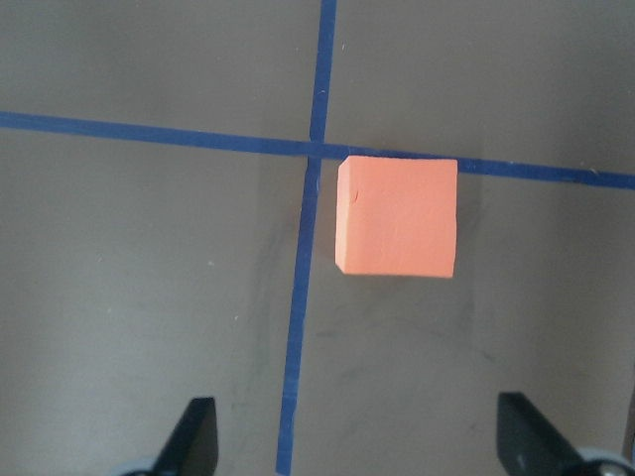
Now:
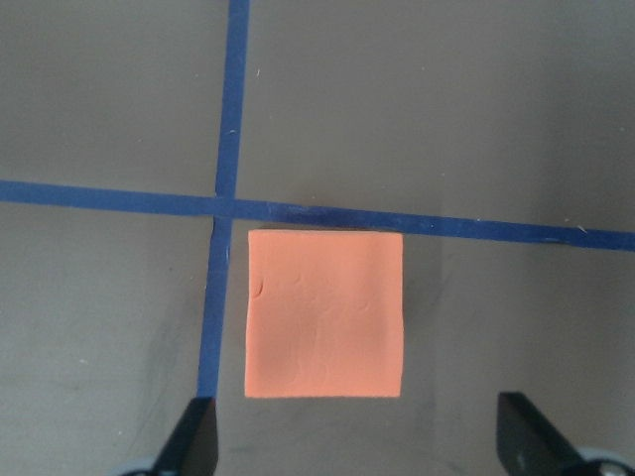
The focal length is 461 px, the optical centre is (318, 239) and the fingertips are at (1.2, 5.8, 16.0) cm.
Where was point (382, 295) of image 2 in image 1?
[442, 204]
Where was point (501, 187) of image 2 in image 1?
[530, 137]
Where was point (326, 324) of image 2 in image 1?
[402, 223]
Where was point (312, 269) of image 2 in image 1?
[392, 184]
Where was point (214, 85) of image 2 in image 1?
[310, 56]
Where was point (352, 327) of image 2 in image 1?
[420, 226]
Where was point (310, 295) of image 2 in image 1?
[391, 202]
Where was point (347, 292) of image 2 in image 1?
[417, 201]
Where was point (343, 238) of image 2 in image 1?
[415, 163]
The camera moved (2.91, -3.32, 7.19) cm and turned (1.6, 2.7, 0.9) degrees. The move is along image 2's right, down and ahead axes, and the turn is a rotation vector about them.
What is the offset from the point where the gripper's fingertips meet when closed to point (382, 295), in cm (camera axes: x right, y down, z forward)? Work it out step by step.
Match in image 1: (442, 204)
Lens distortion: small
Corrected for the turn = (442, 204) rotated by (-1.6, -2.7, -0.9) degrees = (418, 216)
Disparity in y = 216 - 295 = -79 px
Pixels from centre = 216 - 239 = -23 px
Depth = (focal length * move down - pixels from centre * move ahead) / disparity = (461 * (-3.32) - (-23) * 7.19) / (-79) = (-1530.52 - (-165.37)) / (-79) = -1365.15 / (-79) = 17.3 cm
Right of the camera = (x - centre x) * depth / focal length = (382 - 318) * 17.3 / 461 = 2.4 cm
Down from the camera = (y - centre y) * depth / focal length = (295 - 239) * 17.3 / 461 = 2.1 cm
From the fingertips = (right, down, depth) - fingertips = (2.4, 2.1, 17.3) - (1.2, 5.8, 16.0) = (1.2, -3.7, 1.3) cm
Between the fingers? no
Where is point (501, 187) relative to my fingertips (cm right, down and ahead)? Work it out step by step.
Match in image 1: (530, 137)
Lens distortion: small
Corrected for the turn = (530, 137) rotated by (-1.6, -2.7, -0.9) degrees = (502, 149)
Disparity in y = 149 - 187 = -38 px
Pixels from centre = 149 - 239 = -90 px
Depth = (focal length * move down - pixels from centre * move ahead) / disparity = (461 * (-3.32) - (-90) * 7.19) / (-38) = (-1530.52 - (-647.1)) / (-38) = -883.42 / (-38) = 23.2 cm
Right of the camera = (x - centre x) * depth / focal length = (501 - 318) * 23.2 / 461 = 9.2 cm
Down from the camera = (y - centre y) * depth / focal length = (187 - 239) * 23.2 / 461 = -2.6 cm
From the fingertips = (right, down, depth) - fingertips = (9.2, -2.6, 23.2) - (1.2, 5.8, 16.0) = (8.0, -8.4, 7.2) cm
Between the fingers? no
